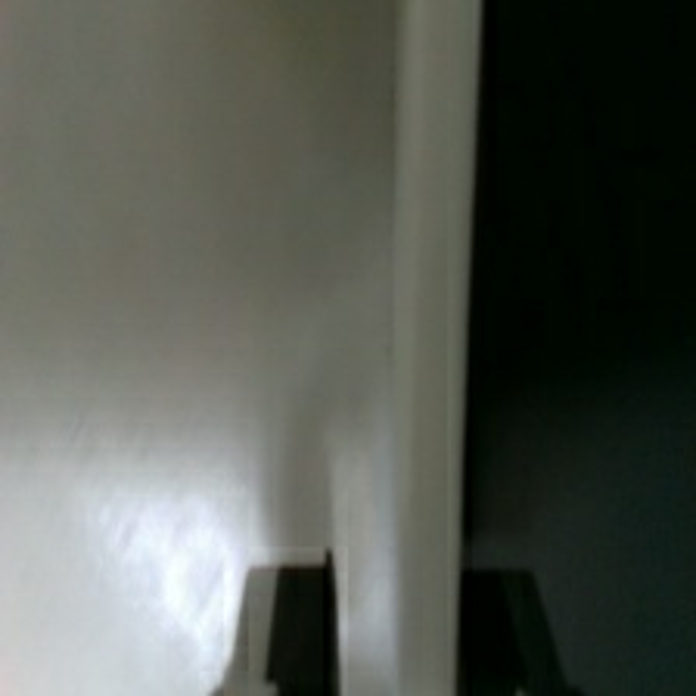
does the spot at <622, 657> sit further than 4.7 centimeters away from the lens Yes
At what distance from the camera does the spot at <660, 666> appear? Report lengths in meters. 0.113 meters
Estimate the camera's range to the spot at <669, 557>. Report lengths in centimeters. 10.8 centimeters
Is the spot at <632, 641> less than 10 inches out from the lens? Yes
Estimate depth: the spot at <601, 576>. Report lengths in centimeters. 10.9 centimeters
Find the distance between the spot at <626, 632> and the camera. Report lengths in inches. 4.4 inches
